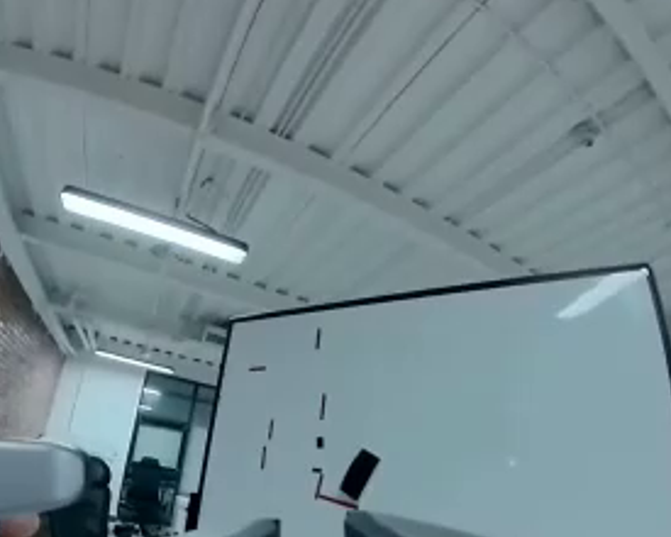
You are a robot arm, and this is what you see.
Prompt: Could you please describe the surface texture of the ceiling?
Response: The ceiling has a ridged, corrugated look with parallel grooves running across it.

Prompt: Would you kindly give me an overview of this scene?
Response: This is a tilted, upward-looking view of an indoor room that looks like an office. A large board with a dark frame fills the lower right, with several small dark pieces on it, beneath a ceiling with beams and long light fixtures. At the lower left there is a brick wall, a glass-paneled area and part of a dark chair.

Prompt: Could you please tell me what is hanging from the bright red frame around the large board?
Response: The frame around the large board is actually black rather than bright red, and nothing can clearly be seen hanging from it.

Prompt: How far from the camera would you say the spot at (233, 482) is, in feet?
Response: About 2.9 ft.

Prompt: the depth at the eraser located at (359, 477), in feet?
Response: About 2.5 ft.

